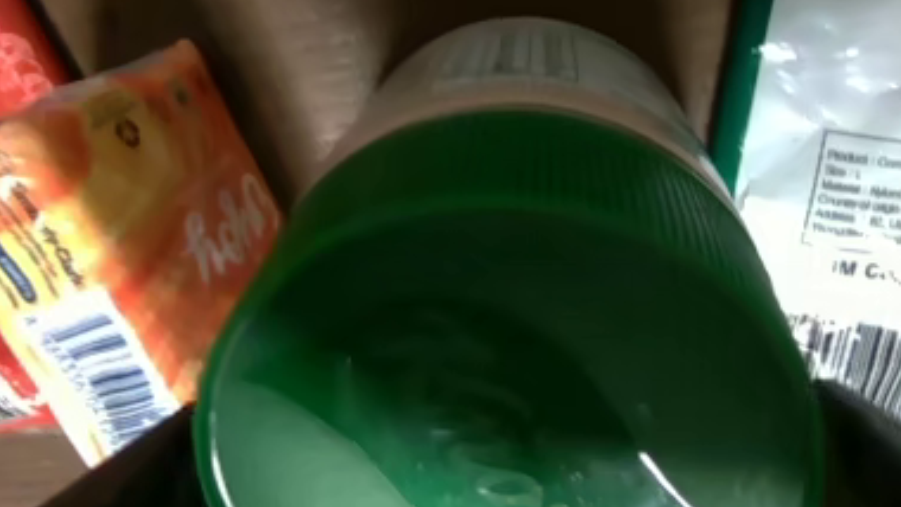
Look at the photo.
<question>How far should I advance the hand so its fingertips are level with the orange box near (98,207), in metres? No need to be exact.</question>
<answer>0.03 m</answer>
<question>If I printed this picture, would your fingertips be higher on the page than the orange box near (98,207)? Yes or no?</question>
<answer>no</answer>
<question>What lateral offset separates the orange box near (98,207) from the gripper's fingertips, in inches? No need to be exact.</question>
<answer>left 2 in</answer>
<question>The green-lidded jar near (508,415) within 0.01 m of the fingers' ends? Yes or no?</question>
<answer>no</answer>
